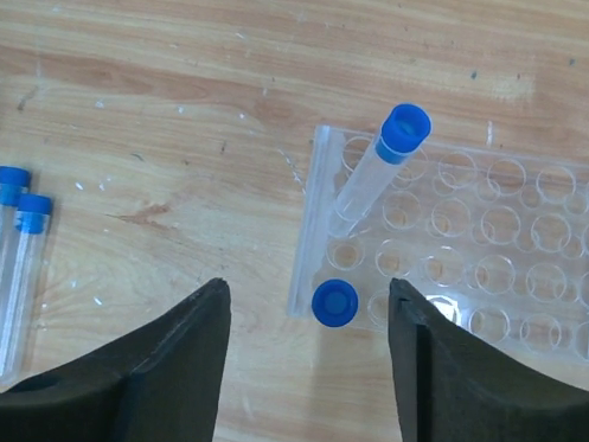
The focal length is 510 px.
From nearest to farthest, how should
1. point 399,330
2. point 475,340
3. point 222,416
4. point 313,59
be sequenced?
1. point 475,340
2. point 399,330
3. point 222,416
4. point 313,59

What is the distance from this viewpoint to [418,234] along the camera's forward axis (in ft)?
0.724

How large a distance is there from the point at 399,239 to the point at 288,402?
0.278 feet

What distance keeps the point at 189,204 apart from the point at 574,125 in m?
0.179

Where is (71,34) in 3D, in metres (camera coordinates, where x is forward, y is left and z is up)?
(0.257, 0.108, 0.091)

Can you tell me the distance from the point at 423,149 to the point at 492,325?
0.083 metres

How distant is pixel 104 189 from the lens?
0.795 feet

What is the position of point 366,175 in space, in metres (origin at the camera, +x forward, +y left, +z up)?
(0.217, -0.031, 0.019)

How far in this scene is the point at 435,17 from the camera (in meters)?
0.238

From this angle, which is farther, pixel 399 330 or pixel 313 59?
pixel 313 59

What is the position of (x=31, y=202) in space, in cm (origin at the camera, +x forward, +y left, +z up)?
(23.5, 11.7, 0.8)

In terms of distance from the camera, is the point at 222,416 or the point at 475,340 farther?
the point at 222,416

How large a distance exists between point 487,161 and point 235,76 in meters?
0.124

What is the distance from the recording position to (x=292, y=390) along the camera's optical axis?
21.8cm

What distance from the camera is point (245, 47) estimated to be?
246mm

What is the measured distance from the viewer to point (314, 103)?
23.8cm

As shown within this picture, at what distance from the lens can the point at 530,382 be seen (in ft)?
0.242

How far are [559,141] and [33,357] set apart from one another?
0.255m

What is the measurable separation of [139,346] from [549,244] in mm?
183

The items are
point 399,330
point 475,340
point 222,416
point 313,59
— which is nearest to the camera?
point 475,340

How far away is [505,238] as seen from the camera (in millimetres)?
216

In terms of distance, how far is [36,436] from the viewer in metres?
0.051

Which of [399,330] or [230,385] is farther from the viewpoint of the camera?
[230,385]
